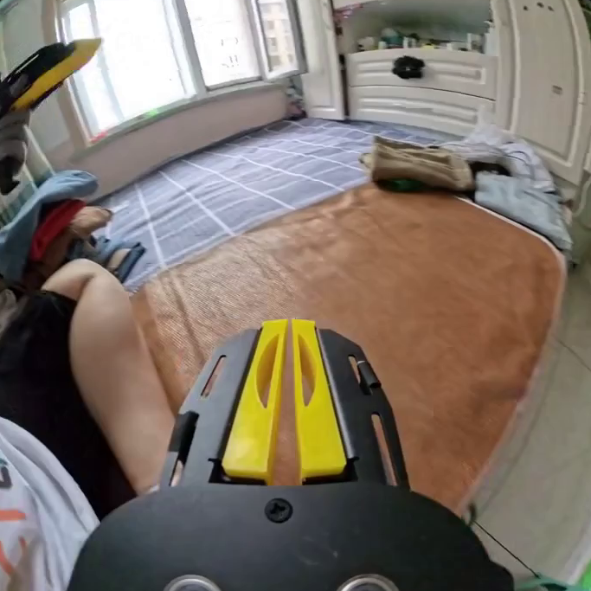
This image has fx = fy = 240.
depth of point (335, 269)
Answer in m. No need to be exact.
About 0.39m.
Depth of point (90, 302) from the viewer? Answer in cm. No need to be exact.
The camera is 24cm from point (90, 302).
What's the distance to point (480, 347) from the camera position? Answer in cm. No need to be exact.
The depth is 25cm.
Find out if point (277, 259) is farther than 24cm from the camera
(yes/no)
yes
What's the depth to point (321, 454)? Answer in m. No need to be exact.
Maybe 0.06m.
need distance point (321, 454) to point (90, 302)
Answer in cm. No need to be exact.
Roughly 32cm.
